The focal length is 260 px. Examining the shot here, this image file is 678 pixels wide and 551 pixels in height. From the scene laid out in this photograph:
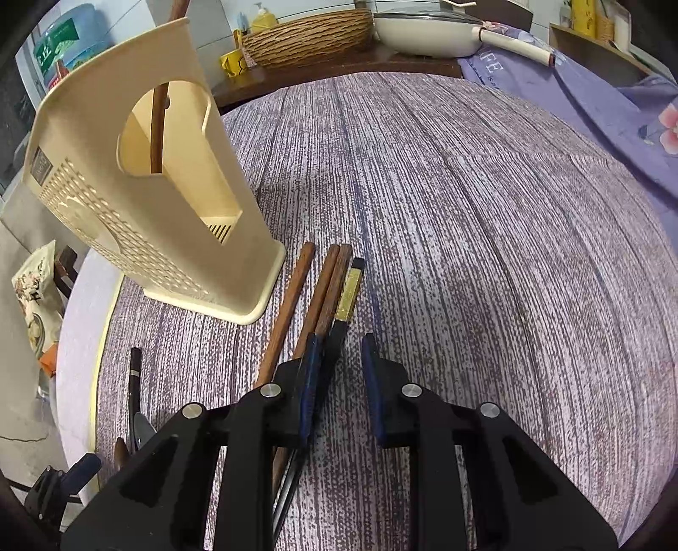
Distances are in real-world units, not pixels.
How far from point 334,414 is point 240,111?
0.443m

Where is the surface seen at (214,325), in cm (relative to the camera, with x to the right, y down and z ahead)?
(-8.2, 3.4, 15.6)

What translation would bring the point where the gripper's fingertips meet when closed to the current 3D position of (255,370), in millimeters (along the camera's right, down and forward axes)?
(-48, 18, 6)

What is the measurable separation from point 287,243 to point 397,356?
10.7 centimetres

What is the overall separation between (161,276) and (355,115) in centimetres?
27.2

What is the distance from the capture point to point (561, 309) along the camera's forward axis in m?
0.114

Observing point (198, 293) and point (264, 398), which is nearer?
point (264, 398)

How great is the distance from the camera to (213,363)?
0.462 ft

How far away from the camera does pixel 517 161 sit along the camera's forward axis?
7.24 inches

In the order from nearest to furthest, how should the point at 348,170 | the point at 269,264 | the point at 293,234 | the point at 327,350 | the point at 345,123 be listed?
the point at 327,350 < the point at 269,264 < the point at 293,234 < the point at 348,170 < the point at 345,123

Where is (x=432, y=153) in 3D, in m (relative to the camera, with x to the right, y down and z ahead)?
(0.085, -0.109, 0.208)

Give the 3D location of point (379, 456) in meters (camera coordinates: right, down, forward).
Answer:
(0.019, 0.086, 0.100)

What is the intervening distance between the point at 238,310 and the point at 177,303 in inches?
2.54

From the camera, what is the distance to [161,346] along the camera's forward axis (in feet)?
0.505

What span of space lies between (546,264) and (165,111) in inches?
9.52

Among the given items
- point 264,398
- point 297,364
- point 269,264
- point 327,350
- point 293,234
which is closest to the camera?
point 264,398

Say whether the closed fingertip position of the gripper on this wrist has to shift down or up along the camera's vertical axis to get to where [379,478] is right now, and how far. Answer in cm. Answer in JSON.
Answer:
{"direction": "down", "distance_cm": 5.9}

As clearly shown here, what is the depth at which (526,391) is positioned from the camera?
98mm

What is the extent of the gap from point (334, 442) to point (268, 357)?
5.7 cm

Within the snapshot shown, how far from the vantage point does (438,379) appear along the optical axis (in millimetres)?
115

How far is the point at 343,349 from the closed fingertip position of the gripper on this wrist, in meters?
0.005

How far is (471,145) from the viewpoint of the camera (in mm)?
207

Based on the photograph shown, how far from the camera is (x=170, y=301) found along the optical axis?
0.168 meters

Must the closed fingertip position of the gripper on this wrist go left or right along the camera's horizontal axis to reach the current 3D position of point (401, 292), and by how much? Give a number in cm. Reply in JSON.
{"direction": "right", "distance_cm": 3.4}

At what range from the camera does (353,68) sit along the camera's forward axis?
0.457 meters

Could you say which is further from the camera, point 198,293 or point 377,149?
point 377,149
